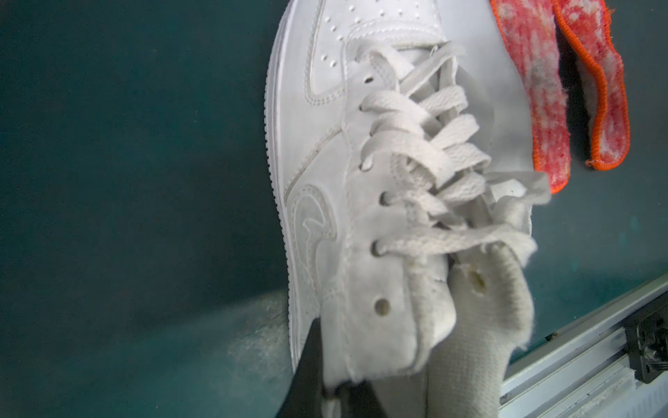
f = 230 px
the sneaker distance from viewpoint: 7.1 centimeters.
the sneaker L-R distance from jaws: 1.8 centimeters right.
